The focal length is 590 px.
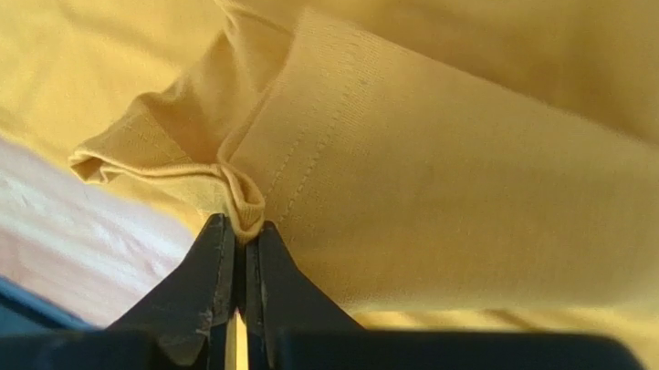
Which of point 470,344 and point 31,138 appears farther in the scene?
point 31,138

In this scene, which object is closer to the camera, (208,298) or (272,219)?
(208,298)

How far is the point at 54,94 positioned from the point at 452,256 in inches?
8.31

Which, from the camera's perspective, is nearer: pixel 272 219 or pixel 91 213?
pixel 272 219

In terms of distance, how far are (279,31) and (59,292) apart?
0.251 metres

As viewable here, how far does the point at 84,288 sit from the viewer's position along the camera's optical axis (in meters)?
0.351

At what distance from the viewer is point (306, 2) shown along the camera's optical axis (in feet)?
0.697

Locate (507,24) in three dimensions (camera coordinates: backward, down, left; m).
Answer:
(-0.199, -0.053, -0.057)

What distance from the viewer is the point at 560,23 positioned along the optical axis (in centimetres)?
19.4

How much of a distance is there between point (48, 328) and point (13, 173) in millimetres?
129

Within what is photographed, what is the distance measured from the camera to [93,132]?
28.0 cm

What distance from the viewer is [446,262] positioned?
17.1 cm

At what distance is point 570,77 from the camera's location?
201 mm

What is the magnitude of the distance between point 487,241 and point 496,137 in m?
0.030

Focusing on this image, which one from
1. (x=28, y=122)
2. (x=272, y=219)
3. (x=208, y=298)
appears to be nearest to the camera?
(x=208, y=298)

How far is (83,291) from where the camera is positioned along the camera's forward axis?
35.2 cm

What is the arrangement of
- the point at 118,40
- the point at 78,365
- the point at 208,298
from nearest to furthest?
the point at 78,365, the point at 208,298, the point at 118,40

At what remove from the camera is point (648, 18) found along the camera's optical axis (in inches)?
7.27

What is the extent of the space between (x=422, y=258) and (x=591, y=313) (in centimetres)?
10.8

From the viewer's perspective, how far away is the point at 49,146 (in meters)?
0.296

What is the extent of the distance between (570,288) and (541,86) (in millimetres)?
66

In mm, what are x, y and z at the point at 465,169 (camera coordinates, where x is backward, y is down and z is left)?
(-175, -5, -38)

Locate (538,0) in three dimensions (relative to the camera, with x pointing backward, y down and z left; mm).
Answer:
(-192, -58, -65)
